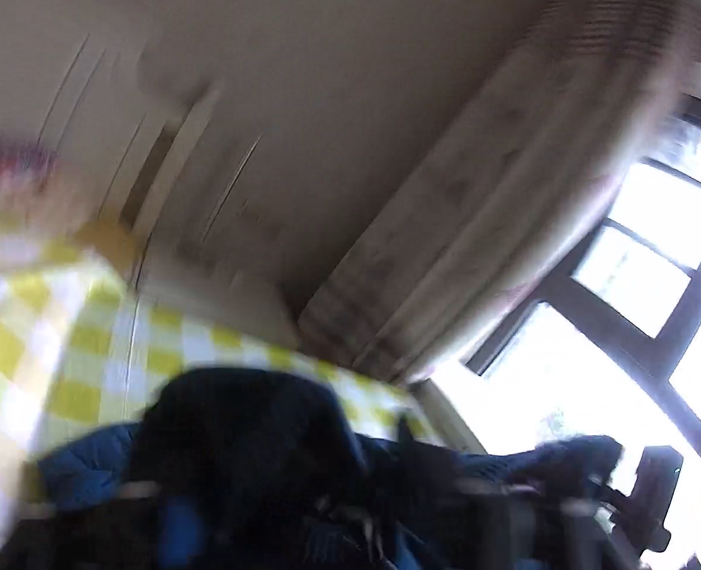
1. Who is nearer to the camera, the surface at 121,67 or the surface at 103,366?
The surface at 103,366.
2. Which is more close to camera, the surface at 118,271 or the surface at 595,377?
The surface at 118,271.
3. From where this photo was taken, how far away is the surface at 462,266? Roughly is fine.
994 millimeters.
